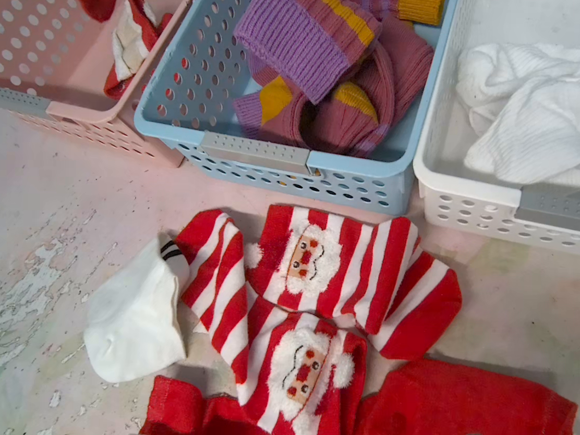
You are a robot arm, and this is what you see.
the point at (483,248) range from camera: 25.5 centimeters
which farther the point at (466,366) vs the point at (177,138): the point at (177,138)
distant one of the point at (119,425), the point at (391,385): the point at (119,425)
